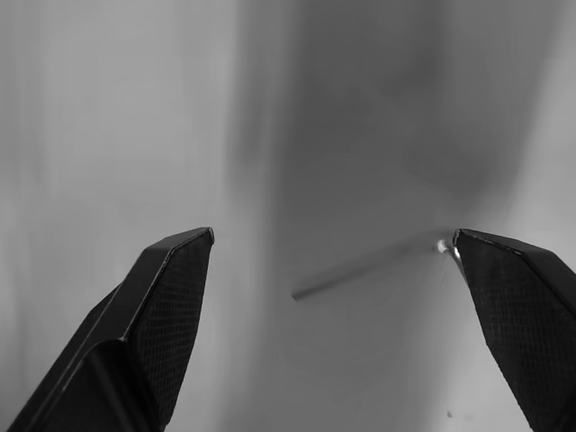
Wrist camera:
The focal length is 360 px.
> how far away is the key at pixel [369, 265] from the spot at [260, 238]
~1.8 in
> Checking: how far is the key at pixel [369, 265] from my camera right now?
~5.0 in
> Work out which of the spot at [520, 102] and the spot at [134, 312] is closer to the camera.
the spot at [134, 312]
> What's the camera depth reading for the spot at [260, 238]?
~5.8 in
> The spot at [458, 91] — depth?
~4.3 in
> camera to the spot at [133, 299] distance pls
~2.5 in
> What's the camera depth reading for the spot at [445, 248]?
~4.5 in
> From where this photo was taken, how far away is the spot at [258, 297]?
~5.9 in
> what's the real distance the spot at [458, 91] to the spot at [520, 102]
~0.7 in
